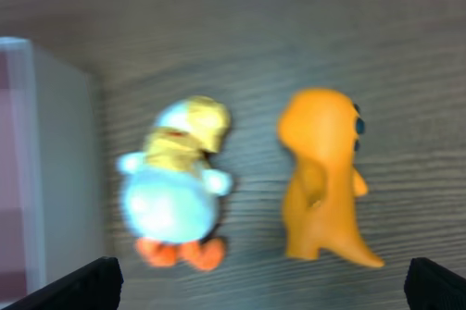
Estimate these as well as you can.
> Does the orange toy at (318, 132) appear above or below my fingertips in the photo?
Above.
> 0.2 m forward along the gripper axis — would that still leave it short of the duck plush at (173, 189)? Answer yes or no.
No.
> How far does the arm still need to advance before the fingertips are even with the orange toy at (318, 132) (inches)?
5.4 in.
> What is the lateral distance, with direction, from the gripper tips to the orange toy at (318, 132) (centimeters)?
Right 4.3 cm.
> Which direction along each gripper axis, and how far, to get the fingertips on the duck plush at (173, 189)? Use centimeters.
Left 6.3 cm / down 3.6 cm / forward 12.1 cm.
